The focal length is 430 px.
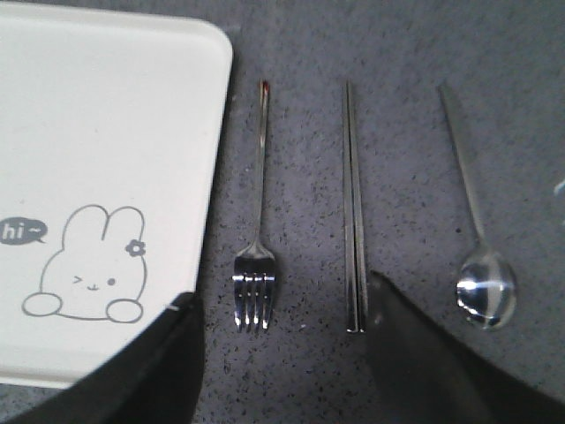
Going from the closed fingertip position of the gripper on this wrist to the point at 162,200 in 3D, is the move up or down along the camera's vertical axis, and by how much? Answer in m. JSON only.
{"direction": "up", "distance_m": 0.033}

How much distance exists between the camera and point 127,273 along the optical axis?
26.1 centimetres

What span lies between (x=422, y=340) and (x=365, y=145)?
0.777ft

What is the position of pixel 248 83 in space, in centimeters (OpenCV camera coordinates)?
(-2.4, -8.9, 32.7)

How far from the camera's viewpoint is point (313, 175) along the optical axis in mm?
298

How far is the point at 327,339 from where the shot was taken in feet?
0.830

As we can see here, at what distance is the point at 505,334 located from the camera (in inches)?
10.21

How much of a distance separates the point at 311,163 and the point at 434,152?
0.089m

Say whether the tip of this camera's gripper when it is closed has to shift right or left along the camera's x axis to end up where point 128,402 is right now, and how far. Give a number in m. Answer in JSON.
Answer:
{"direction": "left", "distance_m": 0.026}

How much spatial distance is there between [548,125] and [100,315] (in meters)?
0.333

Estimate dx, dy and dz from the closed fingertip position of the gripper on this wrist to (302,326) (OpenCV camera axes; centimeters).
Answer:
(1.0, 4.1, 13.9)

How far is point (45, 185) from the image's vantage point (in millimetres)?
282

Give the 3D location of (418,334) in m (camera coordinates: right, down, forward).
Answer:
(0.027, 0.026, 0.087)

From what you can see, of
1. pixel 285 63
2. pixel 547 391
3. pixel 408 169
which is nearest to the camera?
pixel 547 391

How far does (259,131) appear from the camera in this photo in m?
0.309

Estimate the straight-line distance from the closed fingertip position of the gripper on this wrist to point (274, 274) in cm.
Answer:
14.6

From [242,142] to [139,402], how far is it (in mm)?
247

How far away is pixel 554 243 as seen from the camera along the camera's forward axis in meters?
0.286

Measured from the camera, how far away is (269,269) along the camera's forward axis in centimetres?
26.3

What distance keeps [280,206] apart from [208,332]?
90mm

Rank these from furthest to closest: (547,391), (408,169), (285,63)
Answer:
(285,63), (408,169), (547,391)

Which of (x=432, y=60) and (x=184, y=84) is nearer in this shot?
(x=184, y=84)

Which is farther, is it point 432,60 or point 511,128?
point 432,60

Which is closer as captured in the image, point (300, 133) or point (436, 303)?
point (436, 303)

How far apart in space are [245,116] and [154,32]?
0.103m

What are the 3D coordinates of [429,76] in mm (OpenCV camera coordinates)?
(116, -97, 339)

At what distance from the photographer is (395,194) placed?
29.4 centimetres
